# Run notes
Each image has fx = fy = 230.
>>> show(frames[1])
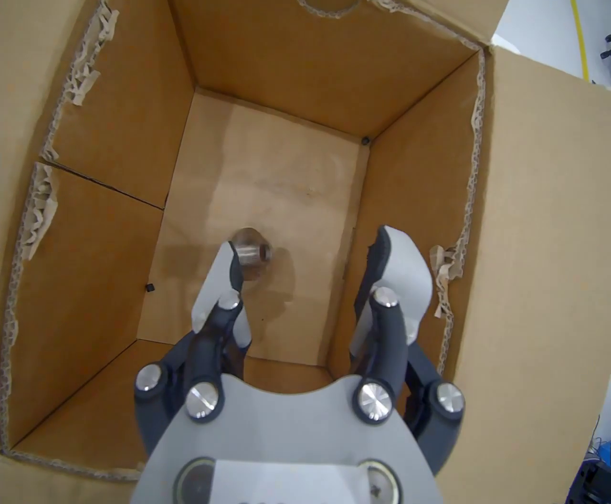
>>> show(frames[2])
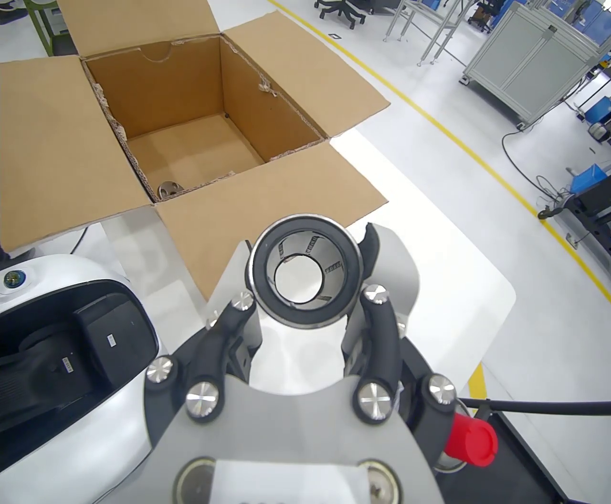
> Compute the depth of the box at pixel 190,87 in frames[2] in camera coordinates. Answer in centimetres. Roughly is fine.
44cm
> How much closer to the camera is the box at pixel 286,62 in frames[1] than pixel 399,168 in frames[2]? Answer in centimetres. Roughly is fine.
135cm
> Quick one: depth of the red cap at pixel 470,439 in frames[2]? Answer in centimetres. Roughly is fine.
16cm
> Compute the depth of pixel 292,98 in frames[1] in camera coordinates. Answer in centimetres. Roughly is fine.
24cm
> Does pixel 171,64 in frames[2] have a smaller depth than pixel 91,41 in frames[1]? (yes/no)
No
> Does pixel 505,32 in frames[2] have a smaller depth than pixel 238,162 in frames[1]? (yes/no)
No
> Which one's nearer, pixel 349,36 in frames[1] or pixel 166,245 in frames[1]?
Pixel 349,36 in frames[1]
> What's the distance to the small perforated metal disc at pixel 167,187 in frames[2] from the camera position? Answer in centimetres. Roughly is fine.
38cm
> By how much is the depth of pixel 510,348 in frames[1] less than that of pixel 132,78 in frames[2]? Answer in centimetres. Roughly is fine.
24cm
